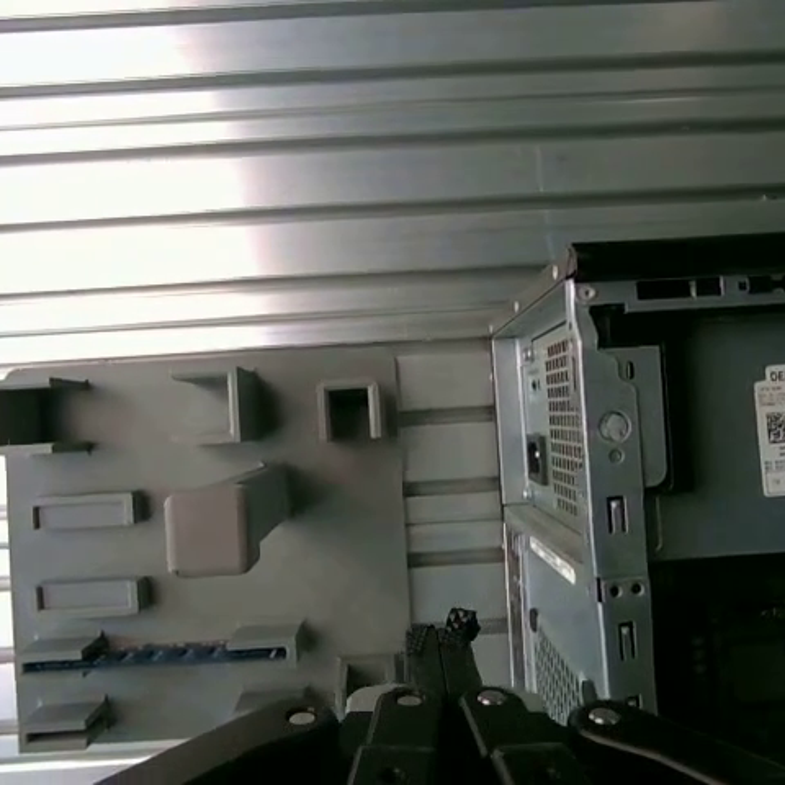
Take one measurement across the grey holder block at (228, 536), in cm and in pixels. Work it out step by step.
True size ≈ 3.1 cm
Edges: (226, 481), (230, 574)
Apparent size = √((230 - 226)² + (574 - 481)²) = 93 px
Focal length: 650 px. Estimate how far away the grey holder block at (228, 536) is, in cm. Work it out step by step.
Depth = focal length × true size / apparent size = 650 × 3.1 / 93 = 21.7 cm
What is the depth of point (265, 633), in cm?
34.2
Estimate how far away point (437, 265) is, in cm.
36.8
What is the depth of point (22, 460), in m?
0.36
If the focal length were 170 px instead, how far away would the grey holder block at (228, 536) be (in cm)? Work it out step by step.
Depth = focal length × true size / apparent size = 170 × 3.1 / 93 = 5.7 cm
